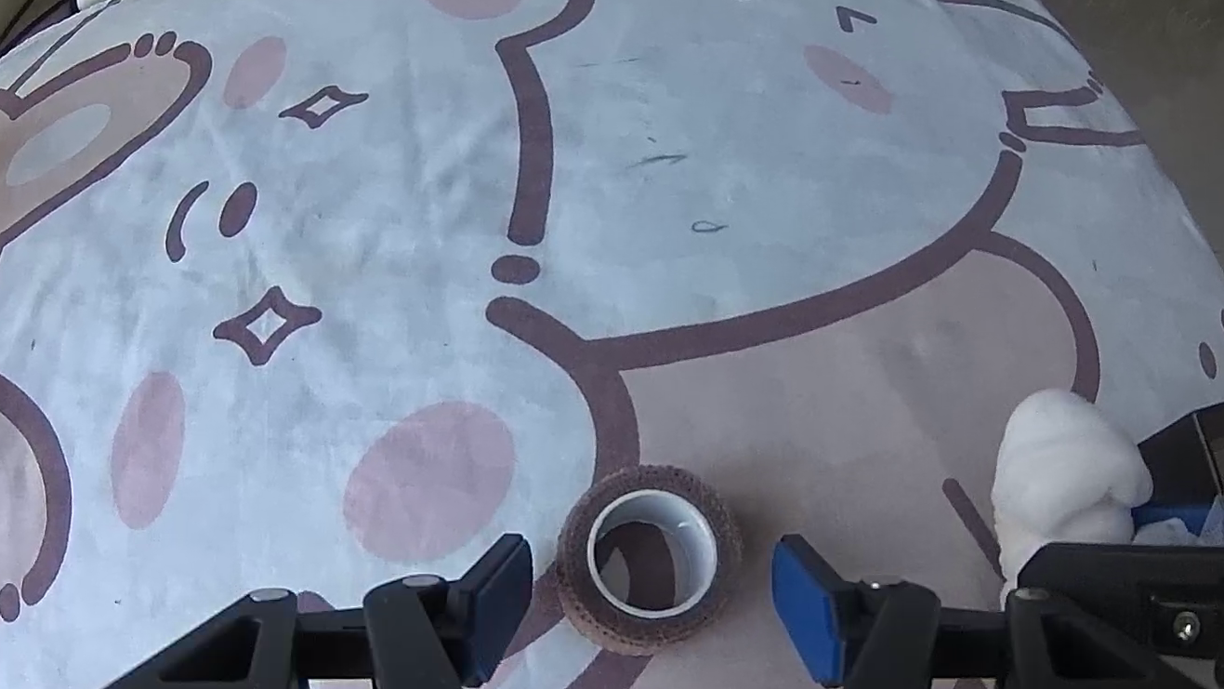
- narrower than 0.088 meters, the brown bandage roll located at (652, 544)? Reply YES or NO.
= YES
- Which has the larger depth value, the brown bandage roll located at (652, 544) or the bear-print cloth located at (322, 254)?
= bear-print cloth
